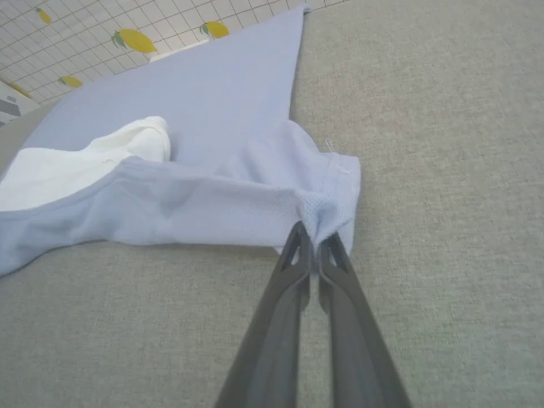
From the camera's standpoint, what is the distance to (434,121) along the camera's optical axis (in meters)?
0.178

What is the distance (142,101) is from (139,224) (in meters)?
0.177

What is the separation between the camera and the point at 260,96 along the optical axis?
253mm

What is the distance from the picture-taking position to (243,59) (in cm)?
29.4

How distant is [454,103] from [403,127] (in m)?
0.039

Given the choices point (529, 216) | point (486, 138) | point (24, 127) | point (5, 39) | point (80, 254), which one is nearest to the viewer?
point (529, 216)

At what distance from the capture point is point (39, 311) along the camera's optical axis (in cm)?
23.3

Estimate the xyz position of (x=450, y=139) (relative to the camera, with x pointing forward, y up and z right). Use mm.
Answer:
(168, 42, 115)

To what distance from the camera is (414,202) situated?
0.159m

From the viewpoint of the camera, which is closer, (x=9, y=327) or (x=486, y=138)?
(x=486, y=138)

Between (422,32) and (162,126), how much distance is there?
243 millimetres

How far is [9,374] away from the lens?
0.728ft

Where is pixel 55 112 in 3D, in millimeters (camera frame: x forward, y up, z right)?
(414, 128, -301)

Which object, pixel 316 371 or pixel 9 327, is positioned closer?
pixel 316 371

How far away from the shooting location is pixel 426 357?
13.0 cm

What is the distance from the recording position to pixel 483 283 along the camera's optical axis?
13.0 cm

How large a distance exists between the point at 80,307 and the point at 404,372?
0.740ft

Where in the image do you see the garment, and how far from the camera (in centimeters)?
(213,113), 26.6 centimeters
